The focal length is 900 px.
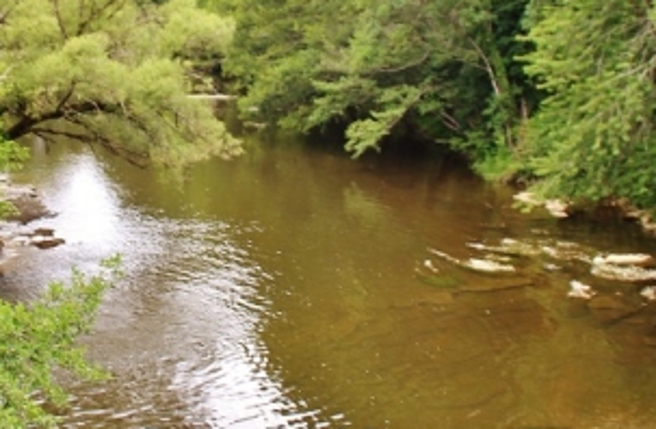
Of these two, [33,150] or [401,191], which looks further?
[33,150]

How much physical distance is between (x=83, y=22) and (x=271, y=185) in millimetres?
9970

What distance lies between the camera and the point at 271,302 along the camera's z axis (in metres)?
18.0

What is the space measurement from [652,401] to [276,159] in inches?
907

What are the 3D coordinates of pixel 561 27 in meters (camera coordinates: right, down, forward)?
(6.01, -4.94, 24.24)

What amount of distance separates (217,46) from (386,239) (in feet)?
22.7

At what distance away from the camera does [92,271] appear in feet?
62.4

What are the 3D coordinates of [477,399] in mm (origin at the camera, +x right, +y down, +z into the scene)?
(2144, 2716, 13951)

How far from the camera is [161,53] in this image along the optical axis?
2200 cm

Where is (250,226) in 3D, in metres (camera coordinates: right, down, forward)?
(-2.13, 0.31, 24.03)

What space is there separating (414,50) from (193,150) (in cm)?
1462

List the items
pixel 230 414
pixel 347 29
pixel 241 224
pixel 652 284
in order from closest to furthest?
pixel 230 414
pixel 652 284
pixel 241 224
pixel 347 29

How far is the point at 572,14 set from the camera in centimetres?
2436

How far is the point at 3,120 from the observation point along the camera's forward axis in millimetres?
20057

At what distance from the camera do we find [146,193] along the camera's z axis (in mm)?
27468

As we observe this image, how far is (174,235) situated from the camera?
22720mm

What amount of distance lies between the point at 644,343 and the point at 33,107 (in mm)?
13448

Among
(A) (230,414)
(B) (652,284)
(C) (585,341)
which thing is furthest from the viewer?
(B) (652,284)

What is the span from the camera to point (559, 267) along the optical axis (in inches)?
818

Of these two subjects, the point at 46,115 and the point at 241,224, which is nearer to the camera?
the point at 46,115

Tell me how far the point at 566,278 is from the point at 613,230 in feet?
16.1

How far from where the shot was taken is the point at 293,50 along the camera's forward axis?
3827 centimetres

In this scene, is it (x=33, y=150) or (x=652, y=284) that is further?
(x=33, y=150)
